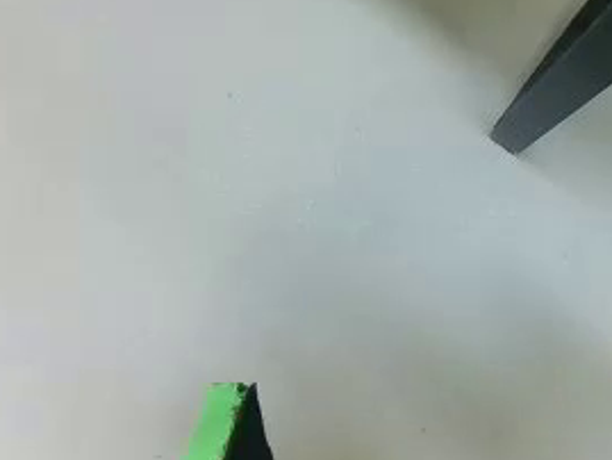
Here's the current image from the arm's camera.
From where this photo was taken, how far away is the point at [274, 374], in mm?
~251 mm
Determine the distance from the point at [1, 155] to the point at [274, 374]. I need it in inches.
~4.5 in
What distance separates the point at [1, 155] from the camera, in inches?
~10.2 in
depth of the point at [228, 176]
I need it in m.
~0.254 m
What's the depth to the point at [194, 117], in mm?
~256 mm
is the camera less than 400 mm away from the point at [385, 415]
yes
